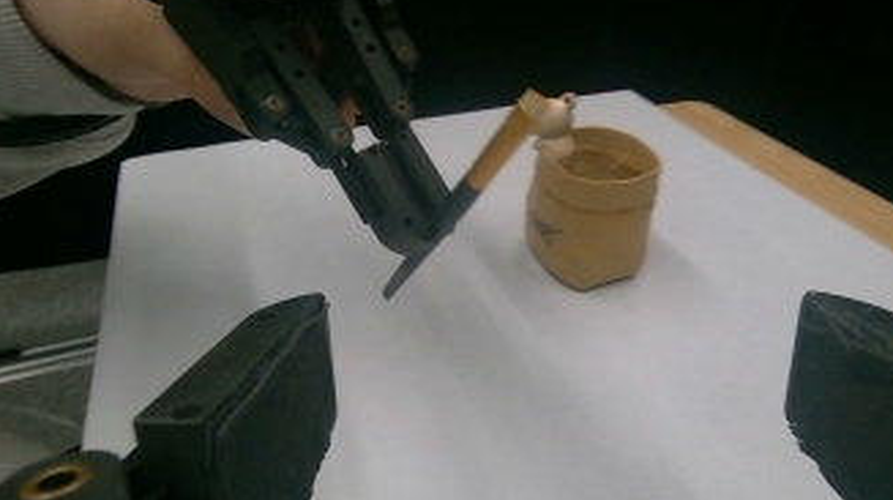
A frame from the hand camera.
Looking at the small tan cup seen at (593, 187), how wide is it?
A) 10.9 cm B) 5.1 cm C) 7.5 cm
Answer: C
